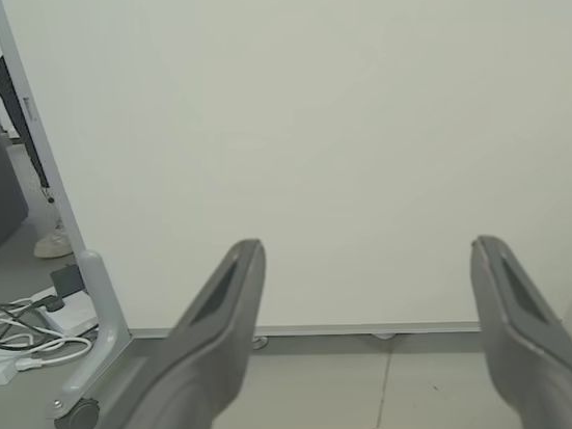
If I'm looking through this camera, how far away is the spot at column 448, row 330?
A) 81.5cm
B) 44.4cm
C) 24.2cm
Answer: A)
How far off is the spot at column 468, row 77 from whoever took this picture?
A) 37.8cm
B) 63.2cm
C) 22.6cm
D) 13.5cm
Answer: B)
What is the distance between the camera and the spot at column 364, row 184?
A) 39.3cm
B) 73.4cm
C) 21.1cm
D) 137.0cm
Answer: B)
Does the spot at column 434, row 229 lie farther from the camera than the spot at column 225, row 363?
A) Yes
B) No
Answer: A)
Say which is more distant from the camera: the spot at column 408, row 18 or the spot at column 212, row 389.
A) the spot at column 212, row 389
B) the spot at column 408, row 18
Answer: B)
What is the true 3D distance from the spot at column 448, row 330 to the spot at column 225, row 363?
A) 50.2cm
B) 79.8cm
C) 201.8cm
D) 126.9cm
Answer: B)
